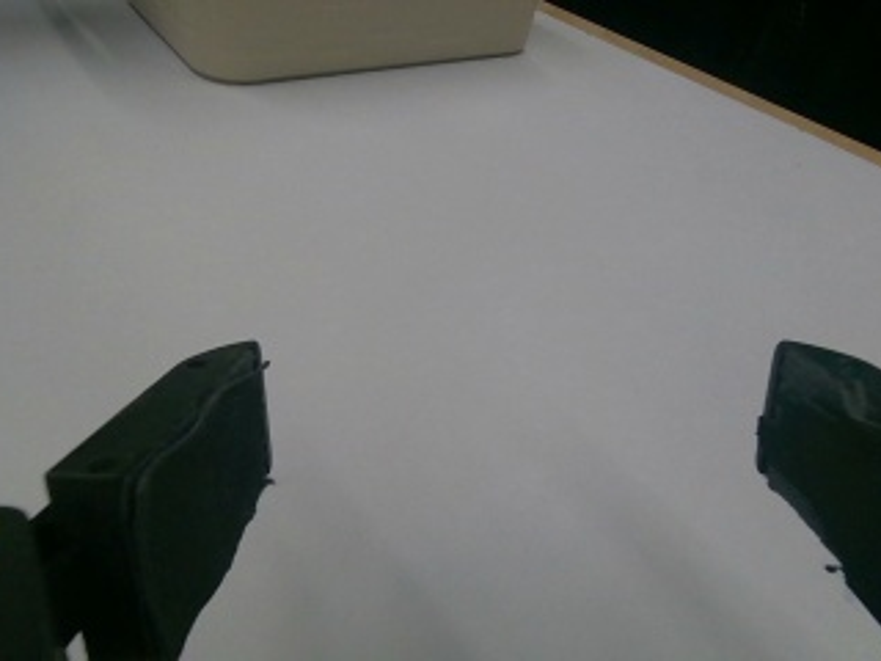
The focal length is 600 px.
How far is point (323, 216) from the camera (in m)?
0.253
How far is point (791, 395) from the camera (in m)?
0.089
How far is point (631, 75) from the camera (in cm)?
45.1
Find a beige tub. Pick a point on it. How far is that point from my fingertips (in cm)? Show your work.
Where the fingertips would meet: pixel (511, 365), depth ≈ 11.2 cm
Beige tub: pixel (334, 37), depth ≈ 34.7 cm
Forward = object depth - fingertip depth = 34.7 - 11.2 = 23.5 cm
Right of the fingertips ≈ -8.4 cm
Down from the fingertips ≈ -17.7 cm
Straight-line distance = sqrt(forward^2 + right^2 + down^2) = sqrt(23.5^2 + (-8.4)^2 + (-17.7)^2) = 30.6 cm
